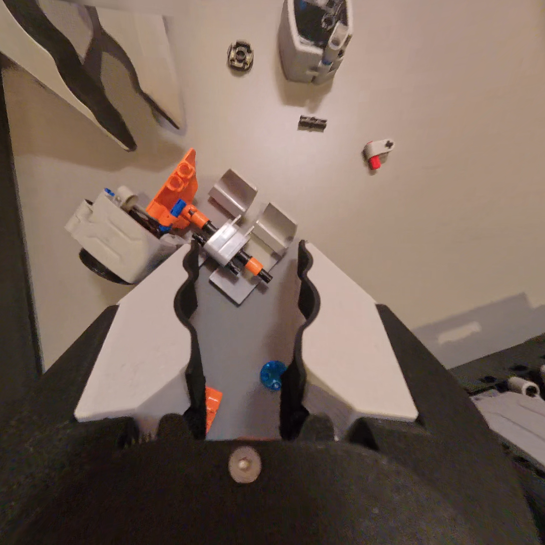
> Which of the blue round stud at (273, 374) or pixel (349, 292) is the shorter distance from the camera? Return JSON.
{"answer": "pixel (349, 292)"}
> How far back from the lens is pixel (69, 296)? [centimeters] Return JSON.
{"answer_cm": 15.3}
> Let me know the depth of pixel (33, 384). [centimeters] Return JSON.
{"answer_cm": 14.1}
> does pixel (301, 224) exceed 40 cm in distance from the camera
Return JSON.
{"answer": false}
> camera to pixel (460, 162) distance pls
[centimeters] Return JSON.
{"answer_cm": 17.9}
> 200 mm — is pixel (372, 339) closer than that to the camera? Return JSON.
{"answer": true}
